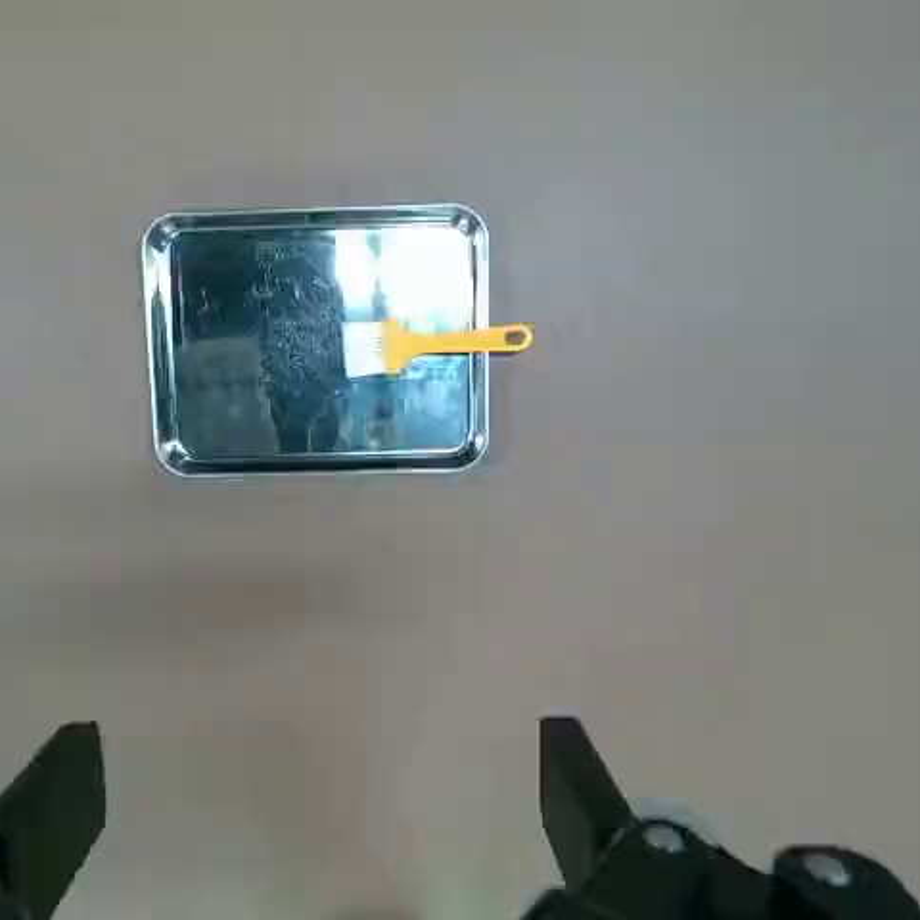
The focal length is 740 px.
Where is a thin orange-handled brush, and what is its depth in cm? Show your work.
Pixel: (386, 345)
Edges: (343, 350), (531, 340)
Span in the image = √((531 − 343)² + (350 − 340)²) = 188 px
Physical span ≈ 14.6 cm
Distance from the camera = focal length × physical span ÷ span in the image = 740 × 14.6 ÷ 188 = 57.5 cm
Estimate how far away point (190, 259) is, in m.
0.58
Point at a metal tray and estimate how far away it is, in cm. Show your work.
Pixel: (253, 292)
Edges: (314, 209), (318, 470)
Span in the image = √((318 − 314)² + (470 − 209)²) = 261 px
Physical span ≈ 20.5 cm
Distance from the camera = focal length × physical span ÷ span in the image = 740 × 20.5 ÷ 261 = 58.1 cm
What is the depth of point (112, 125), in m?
0.57
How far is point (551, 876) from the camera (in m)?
0.66
